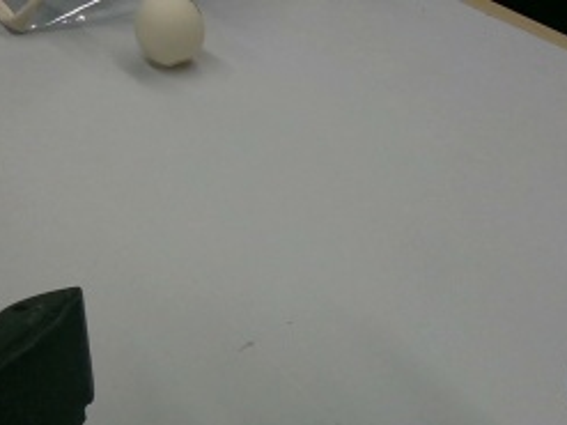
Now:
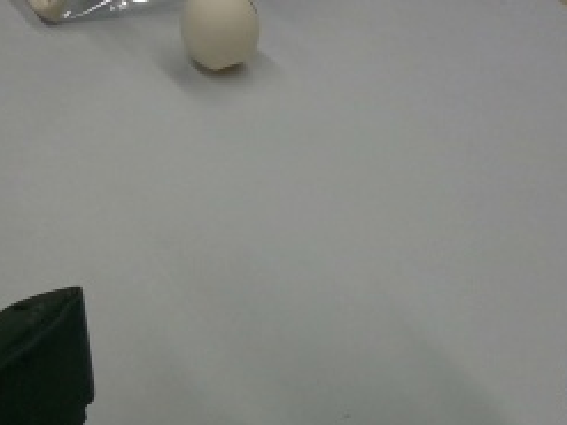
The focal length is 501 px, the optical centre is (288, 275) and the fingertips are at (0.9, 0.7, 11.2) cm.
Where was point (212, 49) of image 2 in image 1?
[163, 46]
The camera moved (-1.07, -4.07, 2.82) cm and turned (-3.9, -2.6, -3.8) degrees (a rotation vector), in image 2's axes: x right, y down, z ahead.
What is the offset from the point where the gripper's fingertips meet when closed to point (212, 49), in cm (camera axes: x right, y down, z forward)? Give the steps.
Same point in image 1: (163, 46)
Lens distortion: small
Without the rotation = (163, 46) rotated by (3.9, 2.6, 3.8) degrees = (200, -1)
Disparity in y = -1 - 49 = -50 px
Pixels from centre = -1 - 275 = -276 px
Depth = (focal length × move down - pixels from centre × move ahead) / disparity = (501 × (-4.07) - (-276) × 2.82) / (-50) = (-2039.07 - (-778.32)) / (-50) = -1260.75 / (-50) = 25.2 cm
Right of the camera = (x - centre x) × depth / focal length = (212 - 288) × 25.2 / 501 = -3.8 cm
Down from the camera = (y - centre y) × depth / focal length = (49 - 275) × 25.2 / 501 = -11.4 cm
Offset = (right, down, depth) - fingertips = (-3.8, -11.4, 25.2) - (0.9, 0.7, 11.2) = (-4.7, -12.1, 14.0) cm
Would the fingertips close on that exact spot? no
